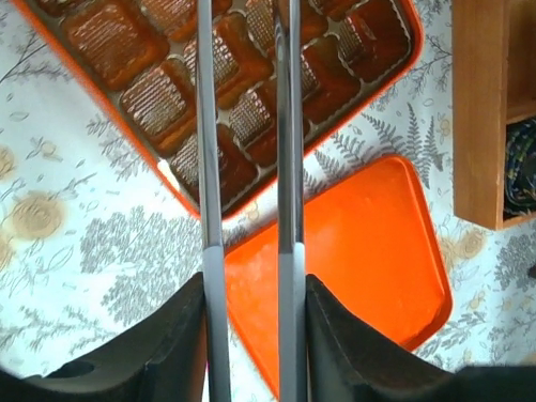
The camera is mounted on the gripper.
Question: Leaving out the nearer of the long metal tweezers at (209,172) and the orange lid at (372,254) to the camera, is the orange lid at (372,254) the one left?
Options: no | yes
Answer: yes

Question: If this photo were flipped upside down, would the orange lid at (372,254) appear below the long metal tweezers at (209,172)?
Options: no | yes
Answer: no

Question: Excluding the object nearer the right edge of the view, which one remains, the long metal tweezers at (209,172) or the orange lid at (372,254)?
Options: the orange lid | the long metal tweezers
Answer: the long metal tweezers

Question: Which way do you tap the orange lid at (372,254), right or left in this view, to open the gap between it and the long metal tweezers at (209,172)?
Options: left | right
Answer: right

